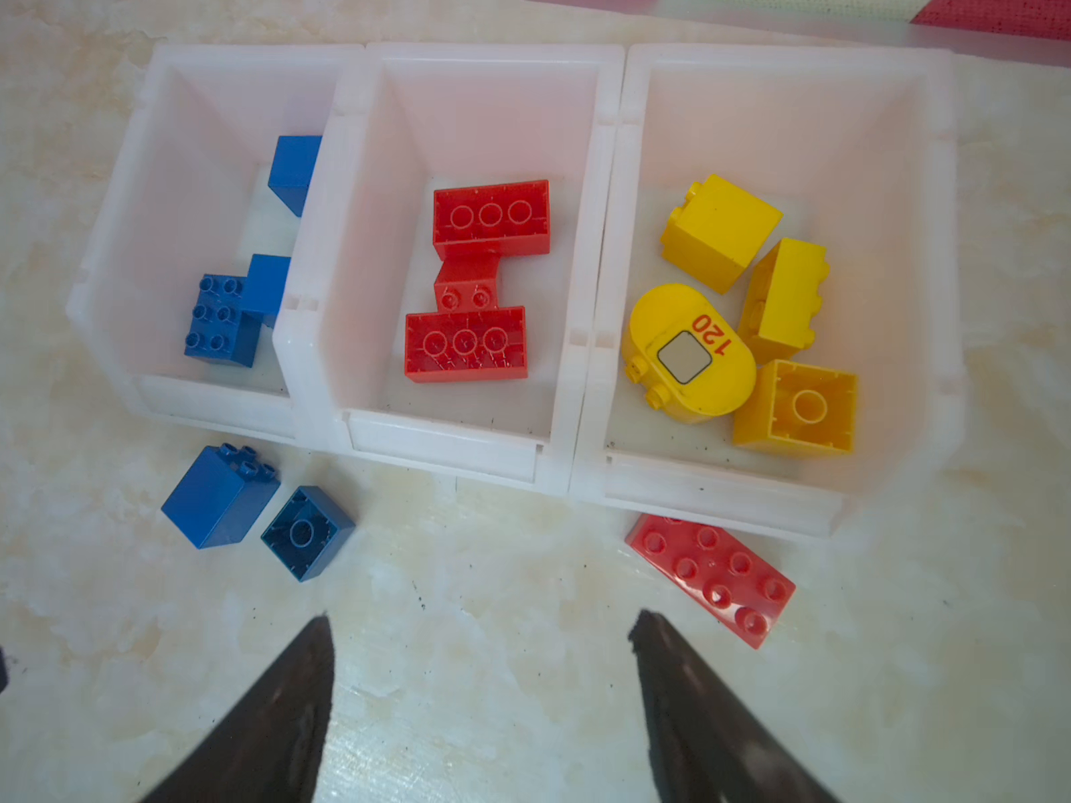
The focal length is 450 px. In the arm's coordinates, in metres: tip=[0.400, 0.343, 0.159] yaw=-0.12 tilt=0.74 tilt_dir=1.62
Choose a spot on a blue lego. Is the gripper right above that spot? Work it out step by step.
Blue lego: at (310, 528)
Spot straight below the gripper: (522, 573)
Offset right in the picture ≈ -0.107 m
Offset up in the picture ≈ 0.019 m
Picture right, in the arm's axes = (cos(yaw), sin(yaw)) = (cos(-0.12), sin(-0.12)) = (0.993, -0.120)
Picture up, in the arm's axes = (-sin(yaw), cos(yaw)) = (0.120, 0.993)
Move = offset right · picture right + offset up · picture up = -0.107 · (0.993, -0.120) + 0.019 · (0.120, 0.993) = (-0.104, 0.032) m
New position = tip + move = (0.400, 0.343) + (-0.104, 0.032) = (0.296, 0.375) m
Distance to move = √((-0.104)² + 0.032²) = 0.109 m
Lined up (within 0.02 m)? 0.109 ≥ 0.02, so no
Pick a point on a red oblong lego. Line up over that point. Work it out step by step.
Red oblong lego: at (492, 219)
Spot straight below the gripper: (522, 573)
Offset right in the picture ≈ -0.011 m
Offset up in the picture ≈ 0.176 m
Picture right, in the arm's axes = (cos(yaw), sin(yaw)) = (cos(-0.12), sin(-0.12)) = (0.993, -0.120)
Picture up, in the arm's axes = (-sin(yaw), cos(yaw)) = (0.120, 0.993)
Move = offset right · picture right + offset up · picture up = -0.011 · (0.993, -0.120) + 0.176 · (0.120, 0.993) = (0.010, 0.176) m
New position = tip + move = (0.400, 0.343) + (0.010, 0.176) = (0.410, 0.519) m
Distance to move = √(0.010² + 0.176²) = 0.176 m
Lined up to begin with (within 0.02 m)? 0.176 ≥ 0.02, so no
